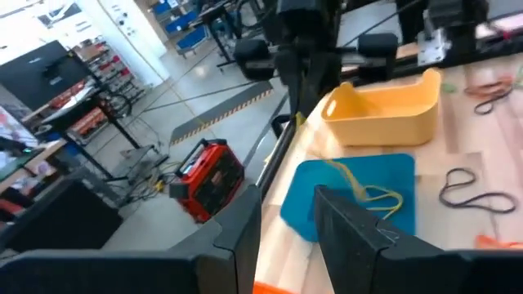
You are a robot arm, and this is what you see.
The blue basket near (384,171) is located 35 cm from the end effector's fingertips.
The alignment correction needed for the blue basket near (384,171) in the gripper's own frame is 18 cm to the right and 12 cm down.
